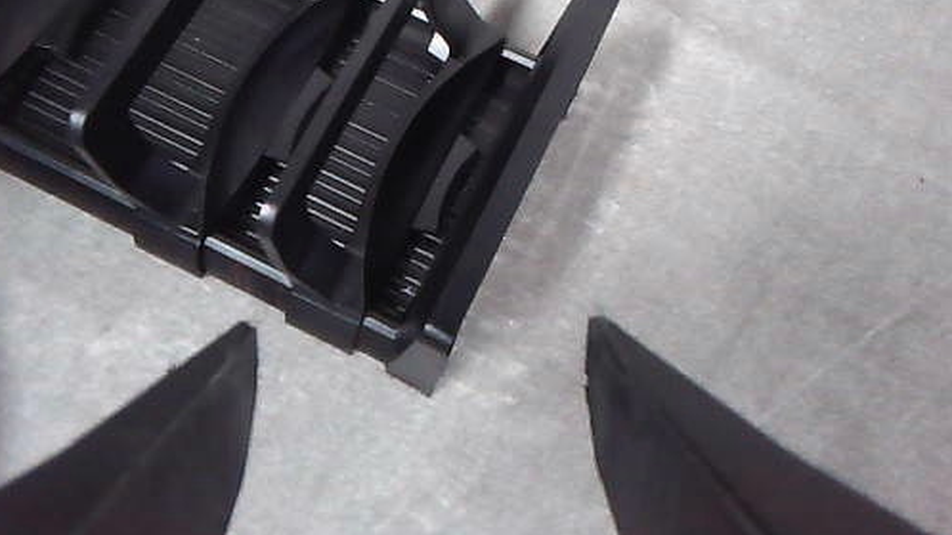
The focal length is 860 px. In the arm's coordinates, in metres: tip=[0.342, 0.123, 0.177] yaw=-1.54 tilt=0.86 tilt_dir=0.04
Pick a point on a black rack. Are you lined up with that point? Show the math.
Black rack: at (310, 136)
Spot straight below the gripper: (422, 481)
Offset right in the image ≈ -0.028 m
Offset up in the image ≈ 0.069 m
Image right, in the arm's axes = (cos(yaw), sin(yaw)) = (cos(-1.54), sin(-1.54)) = (0.031, -1.000)
Image up, in the arm's axes = (-sin(yaw), cos(yaw)) = (1.000, 0.031)
Move = offset right × image right + offset up × image up = -0.028 × (0.031, -1.000) + 0.069 × (1.000, 0.031) = (0.068, 0.030) m
Goal = tip + move = (0.342, 0.123) + (0.068, 0.030) = (0.410, 0.153) m
Distance to move = √(0.068² + 0.030²) = 0.074 m
Lined up (within 0.02 m)? 0.074 ≥ 0.02, so no
